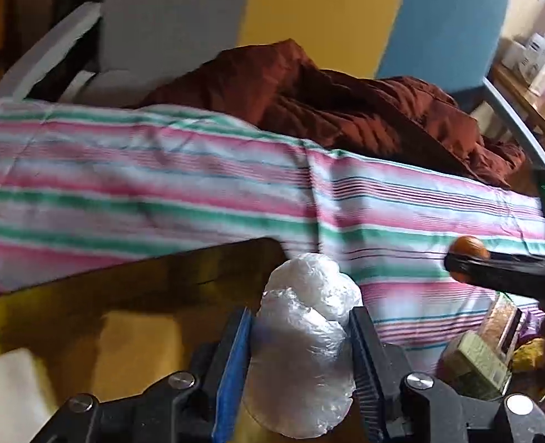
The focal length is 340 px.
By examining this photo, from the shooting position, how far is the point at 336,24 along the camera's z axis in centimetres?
75.7

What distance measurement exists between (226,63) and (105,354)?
445 mm

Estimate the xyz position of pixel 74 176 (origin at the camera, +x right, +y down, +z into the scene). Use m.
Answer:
(-0.212, -0.047, 0.318)

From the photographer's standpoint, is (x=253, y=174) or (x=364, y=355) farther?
(x=253, y=174)

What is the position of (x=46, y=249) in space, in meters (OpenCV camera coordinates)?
(-0.209, 0.025, 0.265)

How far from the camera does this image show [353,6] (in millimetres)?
727

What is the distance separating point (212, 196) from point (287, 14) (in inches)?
25.13

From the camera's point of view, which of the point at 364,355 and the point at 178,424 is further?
the point at 364,355

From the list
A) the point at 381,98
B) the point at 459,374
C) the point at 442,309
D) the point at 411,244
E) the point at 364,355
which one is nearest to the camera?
the point at 364,355

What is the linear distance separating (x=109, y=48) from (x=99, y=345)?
0.845 metres

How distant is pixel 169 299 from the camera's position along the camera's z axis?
0.260 meters

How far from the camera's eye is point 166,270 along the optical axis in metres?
0.240

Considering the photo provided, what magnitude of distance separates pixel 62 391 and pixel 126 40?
2.759 feet

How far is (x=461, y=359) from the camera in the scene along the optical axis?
25.2cm

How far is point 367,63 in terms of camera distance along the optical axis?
2.729ft

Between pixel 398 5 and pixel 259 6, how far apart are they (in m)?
0.362

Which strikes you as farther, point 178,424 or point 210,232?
point 210,232

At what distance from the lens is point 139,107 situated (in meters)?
0.482

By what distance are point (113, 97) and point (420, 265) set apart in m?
0.766

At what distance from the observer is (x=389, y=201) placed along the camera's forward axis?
1.286ft

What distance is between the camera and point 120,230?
0.294m

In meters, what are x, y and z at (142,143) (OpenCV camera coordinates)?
(-0.150, -0.088, 0.363)

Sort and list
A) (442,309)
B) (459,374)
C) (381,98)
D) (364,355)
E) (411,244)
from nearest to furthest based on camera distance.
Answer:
(364,355), (459,374), (442,309), (411,244), (381,98)
